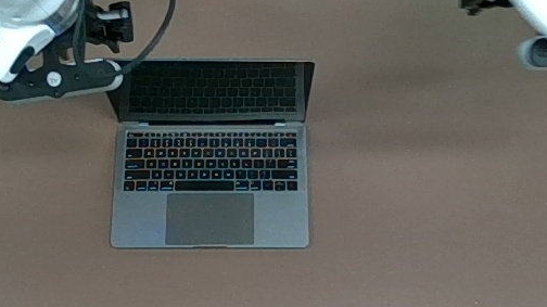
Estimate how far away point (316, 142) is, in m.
1.149
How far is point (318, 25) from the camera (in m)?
1.215
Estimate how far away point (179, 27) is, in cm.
121.5
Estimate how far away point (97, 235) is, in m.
1.097
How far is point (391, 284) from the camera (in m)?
1.075
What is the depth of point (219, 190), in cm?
111.0
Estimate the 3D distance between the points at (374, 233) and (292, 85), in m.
0.280
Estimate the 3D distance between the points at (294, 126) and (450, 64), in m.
0.293
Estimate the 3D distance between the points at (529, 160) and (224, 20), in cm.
55.6
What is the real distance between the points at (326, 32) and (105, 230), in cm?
50.5
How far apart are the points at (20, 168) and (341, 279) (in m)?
0.538
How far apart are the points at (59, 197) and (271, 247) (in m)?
0.345
